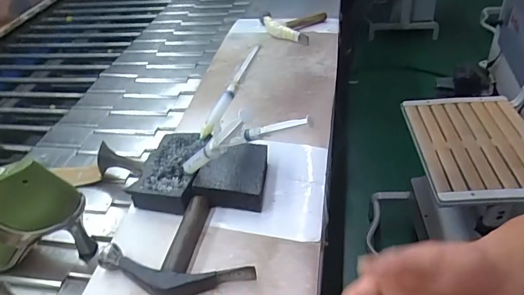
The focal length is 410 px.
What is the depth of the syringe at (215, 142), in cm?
46.3
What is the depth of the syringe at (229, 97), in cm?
59.9
